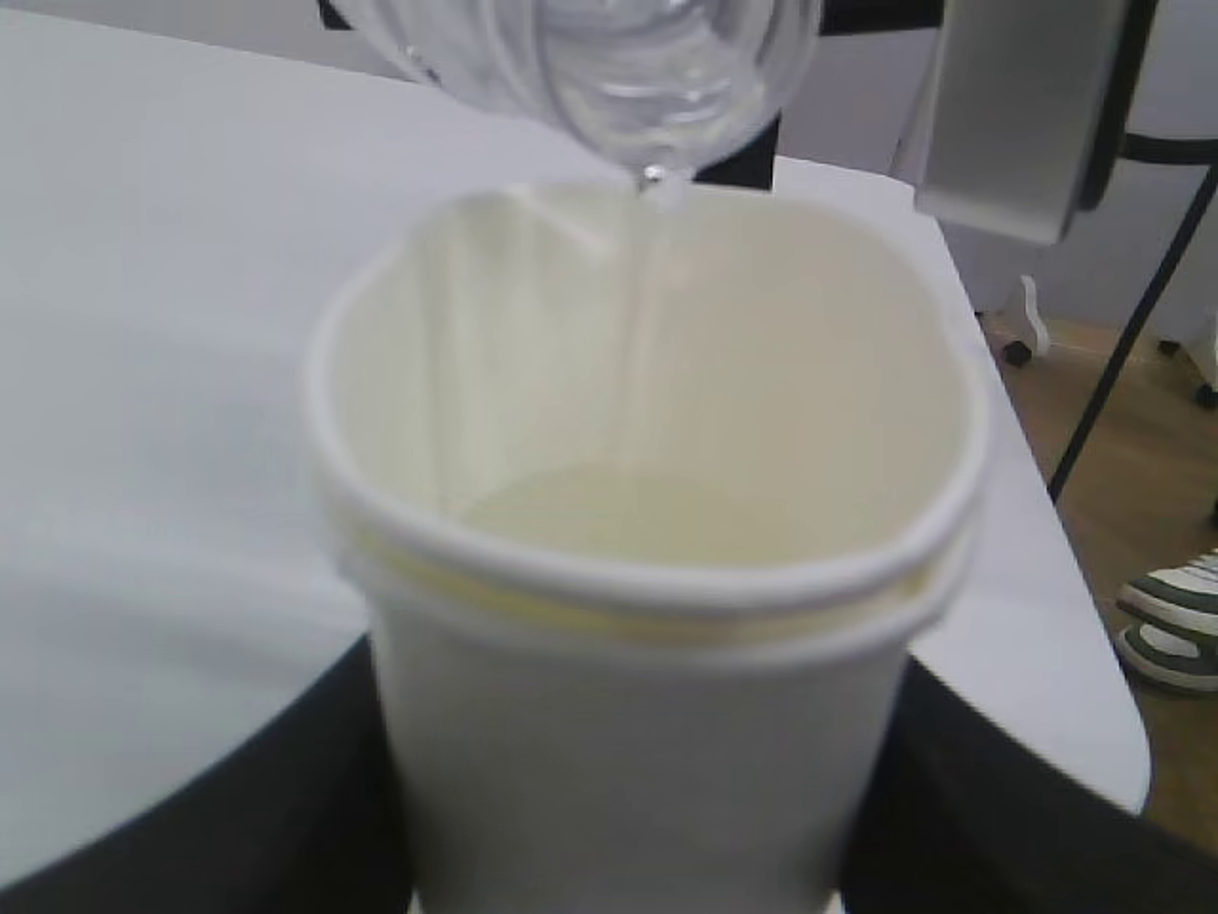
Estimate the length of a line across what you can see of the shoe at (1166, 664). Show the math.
Real size ≈ 6.0 cm
Edge pixels: (1159, 685), (1176, 638)
Size in the image = √((1176 - 1159)² + (685 - 638)²) = 50 px
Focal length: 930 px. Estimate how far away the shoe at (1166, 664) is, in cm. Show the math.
Distance from the camera = focal length · real size / size in the image = 930 · 6.0 / 50 = 111.6 cm
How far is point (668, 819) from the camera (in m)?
0.08
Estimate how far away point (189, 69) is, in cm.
47.6
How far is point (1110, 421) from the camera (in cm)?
163.4
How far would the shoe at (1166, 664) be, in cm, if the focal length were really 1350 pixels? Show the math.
Distance from the camera = focal length · real size / size in the image = 1350 · 6.0 / 50 = 162.0 cm
